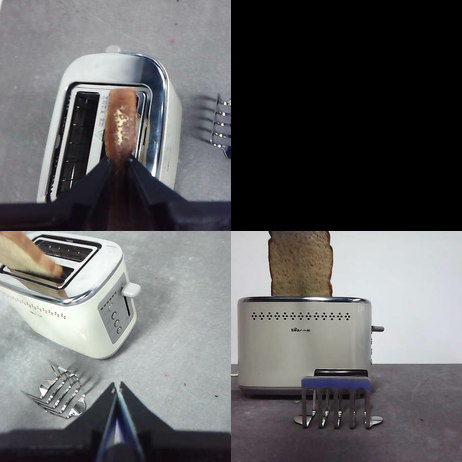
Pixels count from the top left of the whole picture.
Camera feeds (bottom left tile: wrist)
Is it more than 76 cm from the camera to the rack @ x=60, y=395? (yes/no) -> No.
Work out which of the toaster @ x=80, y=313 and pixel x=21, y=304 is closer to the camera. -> toaster @ x=80, y=313
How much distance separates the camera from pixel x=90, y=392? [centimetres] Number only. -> 41.7
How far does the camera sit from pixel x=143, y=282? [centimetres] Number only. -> 55.3
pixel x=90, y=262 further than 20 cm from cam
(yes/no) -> Yes.
